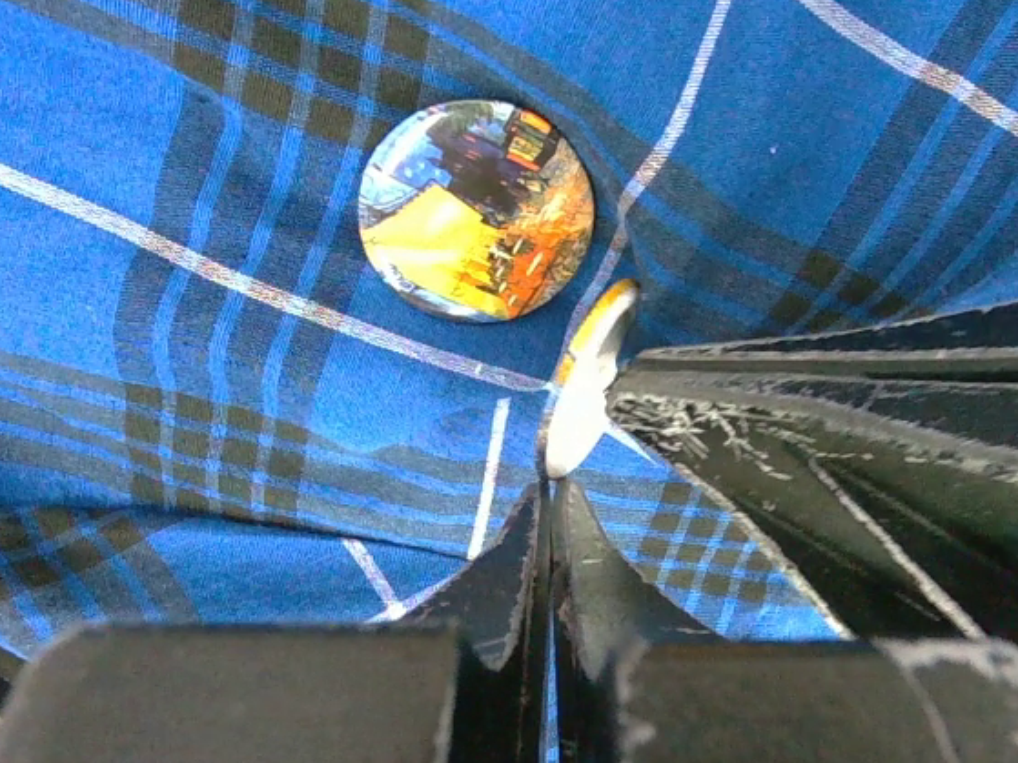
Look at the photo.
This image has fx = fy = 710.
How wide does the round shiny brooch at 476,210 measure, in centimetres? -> 4.4 centimeters
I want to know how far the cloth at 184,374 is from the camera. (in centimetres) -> 14.2 centimeters
